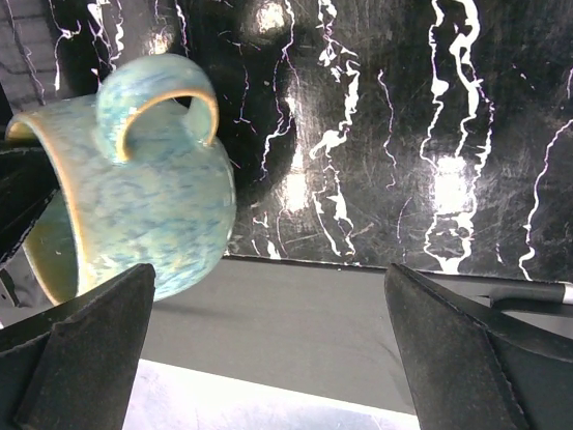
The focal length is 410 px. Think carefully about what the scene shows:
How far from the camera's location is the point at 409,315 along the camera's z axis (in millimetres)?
125

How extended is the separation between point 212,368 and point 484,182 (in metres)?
0.254

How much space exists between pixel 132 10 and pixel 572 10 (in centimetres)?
20.4

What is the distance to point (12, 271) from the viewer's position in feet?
1.227

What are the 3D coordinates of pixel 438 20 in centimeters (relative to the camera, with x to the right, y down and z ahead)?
(6.5, -8.3, 17.5)

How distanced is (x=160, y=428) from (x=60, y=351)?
0.394m

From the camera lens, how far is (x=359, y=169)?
21.7cm

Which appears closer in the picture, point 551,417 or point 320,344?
point 551,417

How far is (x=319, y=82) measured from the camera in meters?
0.203

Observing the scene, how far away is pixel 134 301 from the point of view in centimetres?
12.7

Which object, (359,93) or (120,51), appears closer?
(359,93)

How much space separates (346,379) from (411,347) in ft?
0.607

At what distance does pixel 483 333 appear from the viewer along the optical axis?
8.4cm

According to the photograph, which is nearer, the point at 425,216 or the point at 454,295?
the point at 454,295

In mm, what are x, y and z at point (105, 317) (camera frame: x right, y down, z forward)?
(-48, 27, 105)

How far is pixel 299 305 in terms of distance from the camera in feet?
0.898

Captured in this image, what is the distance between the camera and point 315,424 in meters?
0.326
